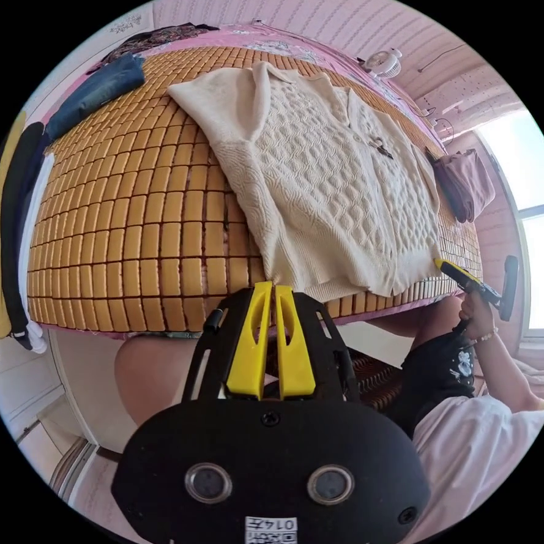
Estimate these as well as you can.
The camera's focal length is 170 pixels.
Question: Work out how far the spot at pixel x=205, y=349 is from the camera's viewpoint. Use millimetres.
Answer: 72

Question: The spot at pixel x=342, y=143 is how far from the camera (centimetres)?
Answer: 24.2

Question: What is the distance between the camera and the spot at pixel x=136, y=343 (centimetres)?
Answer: 15.0

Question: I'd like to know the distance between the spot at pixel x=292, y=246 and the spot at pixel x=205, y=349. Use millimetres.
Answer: 144

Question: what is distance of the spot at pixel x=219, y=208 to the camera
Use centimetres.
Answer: 18.0

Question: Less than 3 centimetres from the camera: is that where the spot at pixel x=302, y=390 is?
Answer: no

